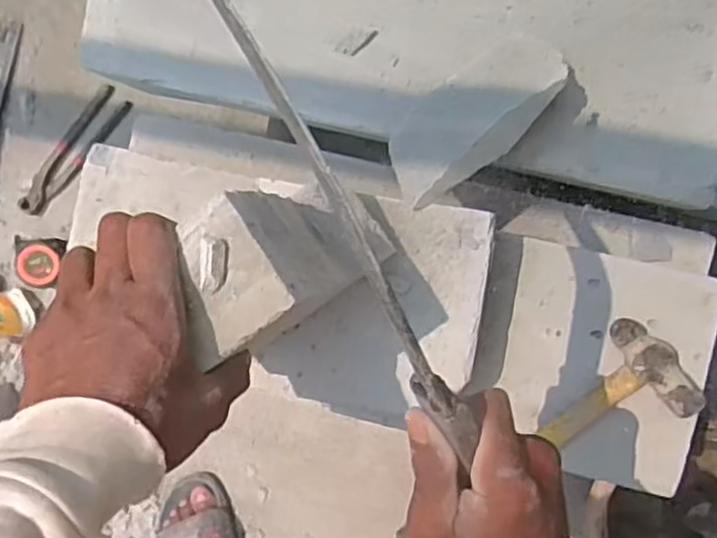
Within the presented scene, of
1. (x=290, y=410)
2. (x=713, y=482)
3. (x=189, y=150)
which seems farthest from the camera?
(x=290, y=410)

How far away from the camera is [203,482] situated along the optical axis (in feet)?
3.457

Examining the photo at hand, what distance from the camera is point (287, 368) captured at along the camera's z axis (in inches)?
23.76

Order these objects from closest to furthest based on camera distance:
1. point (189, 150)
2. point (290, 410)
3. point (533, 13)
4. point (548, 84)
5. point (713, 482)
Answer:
point (548, 84) < point (533, 13) < point (189, 150) < point (713, 482) < point (290, 410)

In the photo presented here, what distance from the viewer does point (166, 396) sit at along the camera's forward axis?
0.366m

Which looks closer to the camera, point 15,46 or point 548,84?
point 548,84

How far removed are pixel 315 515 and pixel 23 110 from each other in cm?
74.3

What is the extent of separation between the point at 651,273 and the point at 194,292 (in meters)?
0.423

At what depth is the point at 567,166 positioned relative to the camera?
25.00 inches

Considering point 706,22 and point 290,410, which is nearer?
point 706,22

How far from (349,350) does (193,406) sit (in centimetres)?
23.7

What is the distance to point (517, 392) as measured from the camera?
0.658 m

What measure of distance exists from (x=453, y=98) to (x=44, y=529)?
444 millimetres

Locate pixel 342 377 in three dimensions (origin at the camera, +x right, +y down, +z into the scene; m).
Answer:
(-0.013, 0.091, 0.608)

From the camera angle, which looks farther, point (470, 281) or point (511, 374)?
point (511, 374)

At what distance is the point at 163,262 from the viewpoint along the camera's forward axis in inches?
15.37

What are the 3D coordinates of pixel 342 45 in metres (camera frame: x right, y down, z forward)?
(-0.015, -0.204, 0.666)

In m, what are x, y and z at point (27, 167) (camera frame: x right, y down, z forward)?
(-0.506, -0.155, 1.117)

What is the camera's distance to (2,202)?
1.111 metres

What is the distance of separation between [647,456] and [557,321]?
14.1 centimetres

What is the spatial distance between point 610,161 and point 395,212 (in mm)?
198

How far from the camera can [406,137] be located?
61.4 cm

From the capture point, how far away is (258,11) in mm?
670
